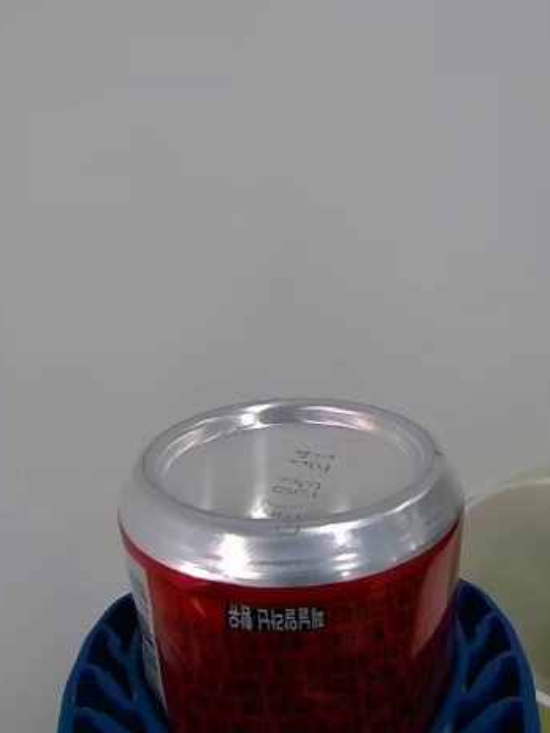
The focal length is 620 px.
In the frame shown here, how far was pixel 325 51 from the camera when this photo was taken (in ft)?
1.014

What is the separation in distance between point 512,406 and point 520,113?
206 mm

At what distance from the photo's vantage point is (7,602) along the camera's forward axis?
338mm

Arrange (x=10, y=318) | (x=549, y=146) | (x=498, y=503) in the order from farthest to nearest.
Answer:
(x=498, y=503) > (x=549, y=146) > (x=10, y=318)

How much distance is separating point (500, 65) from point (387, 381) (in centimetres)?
19.4

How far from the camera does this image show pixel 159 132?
0.948 ft

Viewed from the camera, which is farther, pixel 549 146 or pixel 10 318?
pixel 549 146

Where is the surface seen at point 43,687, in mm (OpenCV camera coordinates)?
(-140, 194, 376)

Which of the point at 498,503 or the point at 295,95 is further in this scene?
the point at 498,503

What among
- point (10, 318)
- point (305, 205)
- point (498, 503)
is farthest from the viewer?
point (498, 503)

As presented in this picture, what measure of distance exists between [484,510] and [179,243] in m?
0.325

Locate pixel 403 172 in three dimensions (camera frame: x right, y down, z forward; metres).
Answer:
(0.071, -0.107, 0.342)

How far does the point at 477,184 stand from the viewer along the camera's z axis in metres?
0.367

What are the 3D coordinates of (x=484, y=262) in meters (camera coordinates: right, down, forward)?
(0.133, -0.066, 0.391)

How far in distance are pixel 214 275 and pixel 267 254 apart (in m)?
0.030

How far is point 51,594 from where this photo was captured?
348 millimetres

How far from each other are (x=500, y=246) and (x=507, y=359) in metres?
0.086

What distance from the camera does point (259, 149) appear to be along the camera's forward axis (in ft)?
1.008

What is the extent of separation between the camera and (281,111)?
0.307m

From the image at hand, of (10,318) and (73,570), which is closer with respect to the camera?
(10,318)

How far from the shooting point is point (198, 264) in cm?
31.1

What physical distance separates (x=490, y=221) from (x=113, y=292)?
0.231 metres

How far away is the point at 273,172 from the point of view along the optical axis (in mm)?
313
